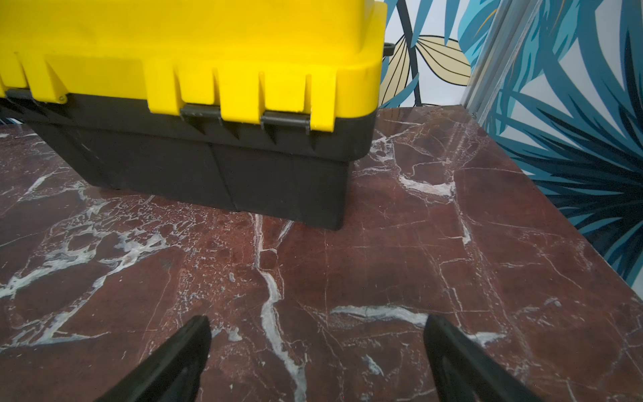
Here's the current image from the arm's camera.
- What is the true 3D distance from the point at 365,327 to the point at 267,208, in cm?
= 13.7
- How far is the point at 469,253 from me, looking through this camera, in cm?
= 21.7
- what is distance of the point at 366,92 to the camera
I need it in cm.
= 11.9
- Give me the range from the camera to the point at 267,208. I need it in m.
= 0.236
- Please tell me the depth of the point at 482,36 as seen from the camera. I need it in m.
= 0.367
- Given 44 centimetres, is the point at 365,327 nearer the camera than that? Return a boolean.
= true
